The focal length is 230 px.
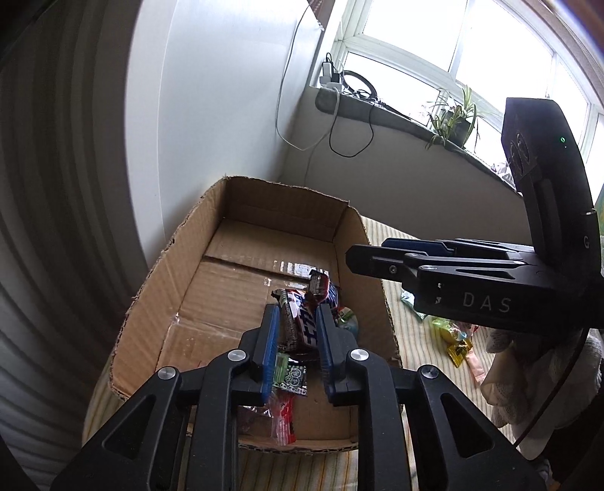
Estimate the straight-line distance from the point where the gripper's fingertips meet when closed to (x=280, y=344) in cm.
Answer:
5.3

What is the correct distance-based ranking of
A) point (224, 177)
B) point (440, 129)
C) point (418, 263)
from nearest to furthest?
point (418, 263)
point (224, 177)
point (440, 129)

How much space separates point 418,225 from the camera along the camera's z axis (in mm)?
747

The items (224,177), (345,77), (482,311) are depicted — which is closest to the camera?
(482,311)

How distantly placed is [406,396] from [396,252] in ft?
0.259

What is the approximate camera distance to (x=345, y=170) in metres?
0.695

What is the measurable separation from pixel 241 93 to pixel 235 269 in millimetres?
220

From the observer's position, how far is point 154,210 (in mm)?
162

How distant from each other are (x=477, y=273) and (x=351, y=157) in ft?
2.204

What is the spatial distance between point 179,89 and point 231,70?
0.094m

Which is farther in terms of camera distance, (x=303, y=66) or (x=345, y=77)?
(x=345, y=77)

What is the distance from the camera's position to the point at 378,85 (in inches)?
41.62

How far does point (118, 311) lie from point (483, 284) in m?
0.386

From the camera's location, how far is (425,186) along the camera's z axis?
0.664 meters

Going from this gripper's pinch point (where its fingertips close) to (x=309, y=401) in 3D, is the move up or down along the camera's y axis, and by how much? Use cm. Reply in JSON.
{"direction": "down", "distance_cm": 7.6}

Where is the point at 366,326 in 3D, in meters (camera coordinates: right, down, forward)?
(0.056, 0.061, 0.175)

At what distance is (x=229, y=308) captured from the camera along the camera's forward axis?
0.638ft

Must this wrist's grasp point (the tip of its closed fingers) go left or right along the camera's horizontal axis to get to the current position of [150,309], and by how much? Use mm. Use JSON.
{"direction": "left", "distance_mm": 97}

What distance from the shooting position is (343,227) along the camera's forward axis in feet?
0.926

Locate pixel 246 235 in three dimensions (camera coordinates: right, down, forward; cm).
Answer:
(-6.0, -1.9, 27.0)

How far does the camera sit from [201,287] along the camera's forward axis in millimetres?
202

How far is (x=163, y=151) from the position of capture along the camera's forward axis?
0.497ft

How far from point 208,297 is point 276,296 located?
0.202ft

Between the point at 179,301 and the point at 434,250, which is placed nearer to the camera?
the point at 434,250

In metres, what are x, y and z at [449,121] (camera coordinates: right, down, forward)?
(0.466, -0.399, 0.517)

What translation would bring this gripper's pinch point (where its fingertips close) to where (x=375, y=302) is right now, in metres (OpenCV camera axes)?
(0.063, 0.007, 0.047)

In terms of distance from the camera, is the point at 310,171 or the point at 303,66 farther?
the point at 310,171
